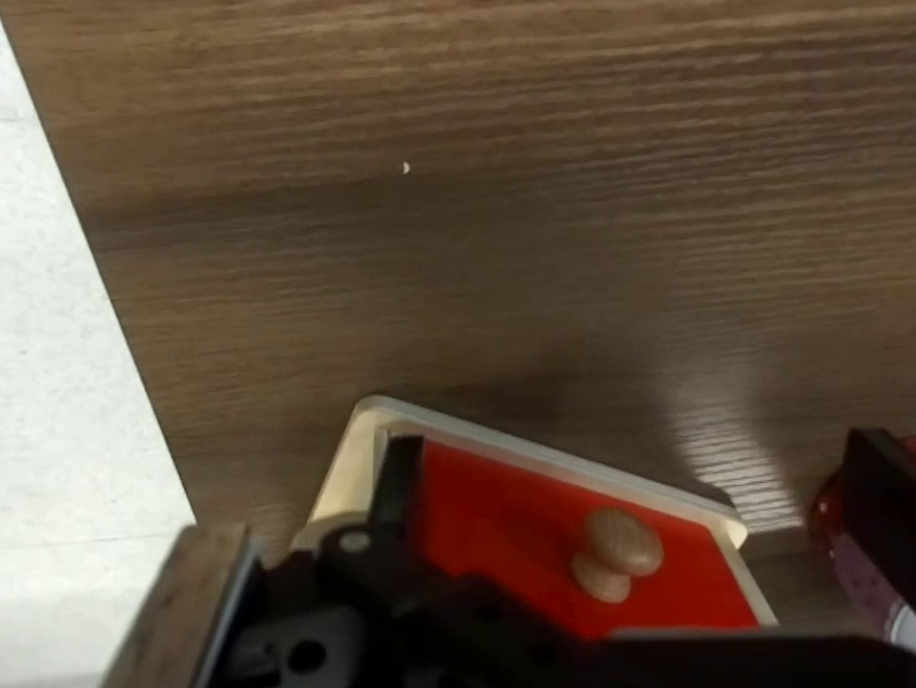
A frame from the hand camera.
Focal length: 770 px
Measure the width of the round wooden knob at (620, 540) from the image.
1.6 cm
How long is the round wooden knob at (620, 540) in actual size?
2.2 cm
